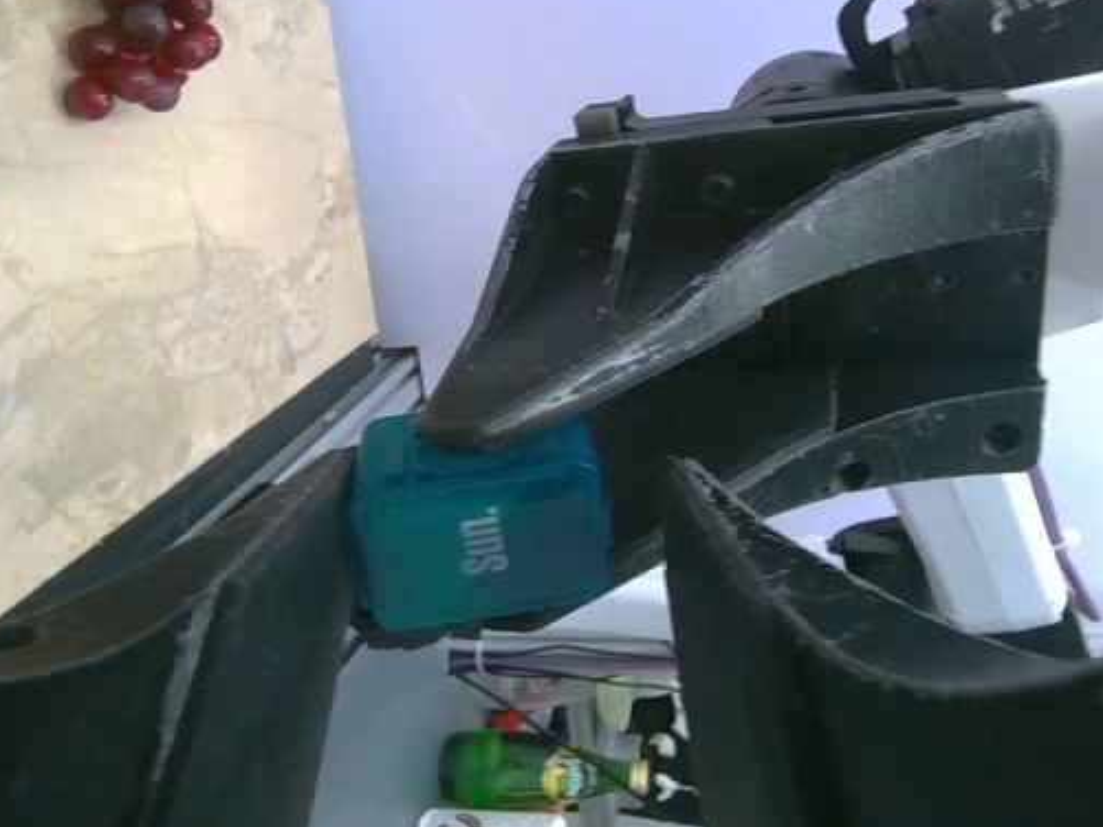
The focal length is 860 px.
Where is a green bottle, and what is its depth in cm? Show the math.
Pixel: (492, 768)
Edges: (441, 770), (648, 770)
Size in pixels = 648 - 441 = 207 px
Actual size ~ 18.8 cm
Depth = focal length * actual size / size in pixels = 860 * 18.8 / 207 = 78.1 cm
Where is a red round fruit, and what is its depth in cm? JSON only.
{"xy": [86, 93], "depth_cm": 38.0}
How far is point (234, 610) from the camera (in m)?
0.085
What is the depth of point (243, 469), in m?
0.514
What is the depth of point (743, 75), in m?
0.670
